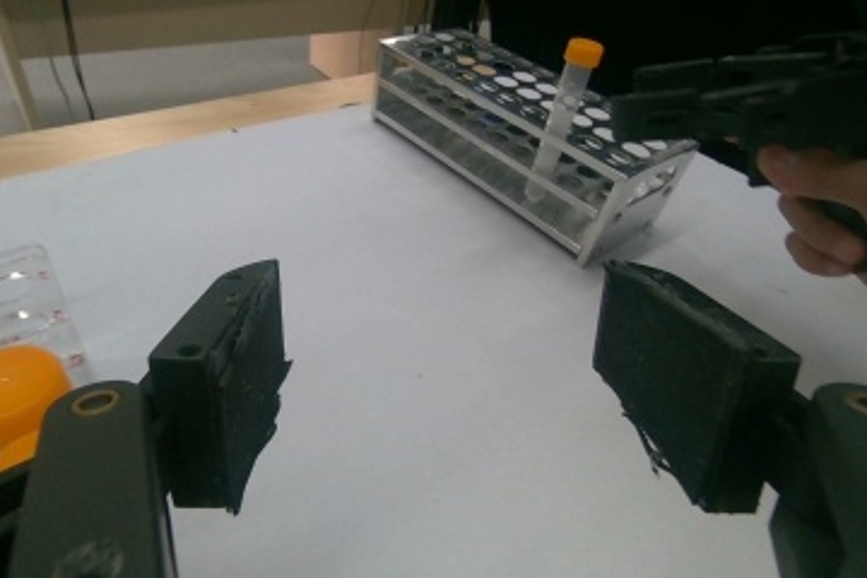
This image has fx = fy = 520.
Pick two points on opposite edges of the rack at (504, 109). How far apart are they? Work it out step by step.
Real size: about 25.4 cm
Edge pixels: (378, 75), (657, 212)
Size in pixels = sqrt((657 - 378)^2 + (212 - 75)^2) = 311 px
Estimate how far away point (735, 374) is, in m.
0.070
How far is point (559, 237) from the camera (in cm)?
36.7
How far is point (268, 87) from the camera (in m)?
2.089
